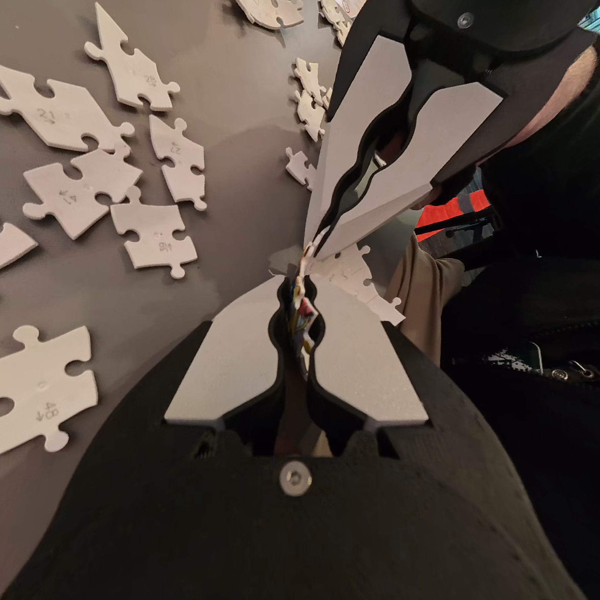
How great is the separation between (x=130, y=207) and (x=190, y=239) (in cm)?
2.6

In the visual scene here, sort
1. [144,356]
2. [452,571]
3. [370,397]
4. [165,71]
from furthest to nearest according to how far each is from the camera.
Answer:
1. [165,71]
2. [144,356]
3. [370,397]
4. [452,571]

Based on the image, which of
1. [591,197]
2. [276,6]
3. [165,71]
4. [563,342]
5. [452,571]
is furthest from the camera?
[591,197]

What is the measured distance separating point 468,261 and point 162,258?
1.628ft

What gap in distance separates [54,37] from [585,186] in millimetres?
381

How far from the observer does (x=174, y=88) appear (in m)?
0.127

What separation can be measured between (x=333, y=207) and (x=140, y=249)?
0.299 ft

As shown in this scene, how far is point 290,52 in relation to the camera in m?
0.199

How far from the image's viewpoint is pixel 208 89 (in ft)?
0.475

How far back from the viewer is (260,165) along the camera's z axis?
161 millimetres

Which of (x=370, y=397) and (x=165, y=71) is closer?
(x=370, y=397)

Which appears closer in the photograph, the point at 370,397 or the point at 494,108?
the point at 370,397

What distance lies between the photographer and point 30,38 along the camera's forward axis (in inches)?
3.79

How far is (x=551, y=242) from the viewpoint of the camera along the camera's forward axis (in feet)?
0.989

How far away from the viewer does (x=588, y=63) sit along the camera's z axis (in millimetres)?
162

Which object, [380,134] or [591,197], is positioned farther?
[591,197]

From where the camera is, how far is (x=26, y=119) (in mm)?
90

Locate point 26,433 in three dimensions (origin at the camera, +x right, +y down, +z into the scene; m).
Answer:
(-0.084, 0.041, 0.079)

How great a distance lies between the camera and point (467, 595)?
3.7cm

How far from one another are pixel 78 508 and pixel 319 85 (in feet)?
0.932

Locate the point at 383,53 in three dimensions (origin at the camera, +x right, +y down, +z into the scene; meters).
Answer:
(0.038, -0.112, 0.117)

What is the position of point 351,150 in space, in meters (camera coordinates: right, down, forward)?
(0.025, -0.072, 0.125)

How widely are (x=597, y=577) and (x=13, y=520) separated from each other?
1.009 ft
